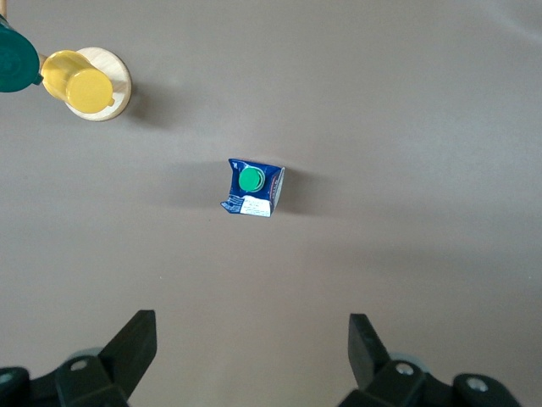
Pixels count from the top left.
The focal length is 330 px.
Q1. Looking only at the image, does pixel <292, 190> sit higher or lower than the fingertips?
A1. higher

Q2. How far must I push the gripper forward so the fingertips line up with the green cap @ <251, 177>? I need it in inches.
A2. 10.3 inches

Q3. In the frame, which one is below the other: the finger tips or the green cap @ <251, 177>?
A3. the finger tips

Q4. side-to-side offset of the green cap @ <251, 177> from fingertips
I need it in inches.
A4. left 0.7 inches

